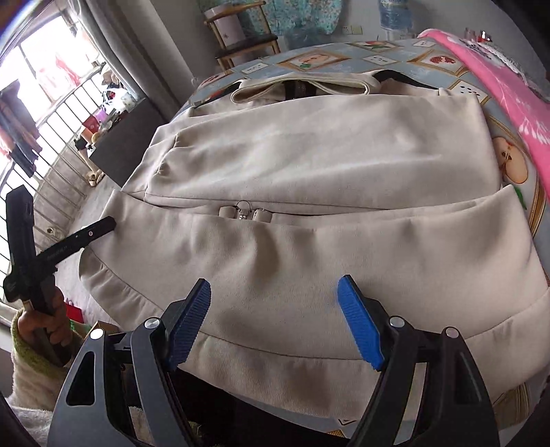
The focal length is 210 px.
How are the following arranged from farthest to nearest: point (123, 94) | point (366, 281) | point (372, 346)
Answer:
1. point (123, 94)
2. point (366, 281)
3. point (372, 346)

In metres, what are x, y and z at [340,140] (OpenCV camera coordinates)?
(0.063, -0.080, 0.177)

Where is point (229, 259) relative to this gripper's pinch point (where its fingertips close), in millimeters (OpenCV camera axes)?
(-31, -13, 20)

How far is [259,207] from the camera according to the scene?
0.164 m

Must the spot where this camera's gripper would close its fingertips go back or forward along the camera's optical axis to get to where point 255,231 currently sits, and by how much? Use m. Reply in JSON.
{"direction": "forward", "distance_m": 0.022}

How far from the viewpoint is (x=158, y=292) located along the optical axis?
0.158 m

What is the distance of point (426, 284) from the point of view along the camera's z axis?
3.87 inches

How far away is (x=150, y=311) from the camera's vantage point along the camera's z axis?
0.497ft

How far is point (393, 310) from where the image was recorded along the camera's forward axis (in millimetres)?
101

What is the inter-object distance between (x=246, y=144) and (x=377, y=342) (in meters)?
0.216

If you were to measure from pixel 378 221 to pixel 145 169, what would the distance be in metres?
0.292

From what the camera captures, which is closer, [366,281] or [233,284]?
[366,281]

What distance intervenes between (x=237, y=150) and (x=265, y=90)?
0.352 feet

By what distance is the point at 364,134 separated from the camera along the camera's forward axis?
0.170m

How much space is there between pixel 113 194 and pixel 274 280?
24.8cm

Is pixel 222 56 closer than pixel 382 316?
No

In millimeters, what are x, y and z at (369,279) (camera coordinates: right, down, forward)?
(59, 31, 116)

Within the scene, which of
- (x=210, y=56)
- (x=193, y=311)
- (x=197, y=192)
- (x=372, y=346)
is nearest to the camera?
(x=372, y=346)

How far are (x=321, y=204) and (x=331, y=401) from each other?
0.129m

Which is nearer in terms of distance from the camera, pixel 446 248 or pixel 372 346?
pixel 372 346

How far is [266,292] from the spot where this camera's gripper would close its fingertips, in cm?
0.7

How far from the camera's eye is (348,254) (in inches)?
5.05

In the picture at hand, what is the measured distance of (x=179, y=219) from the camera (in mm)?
182

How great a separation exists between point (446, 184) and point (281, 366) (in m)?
0.164

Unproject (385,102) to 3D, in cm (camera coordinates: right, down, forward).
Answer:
(12.0, -13.2, 17.3)

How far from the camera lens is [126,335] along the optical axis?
2.64 inches

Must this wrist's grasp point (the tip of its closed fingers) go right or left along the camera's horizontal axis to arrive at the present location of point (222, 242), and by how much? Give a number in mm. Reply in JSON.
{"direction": "left", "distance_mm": 38}
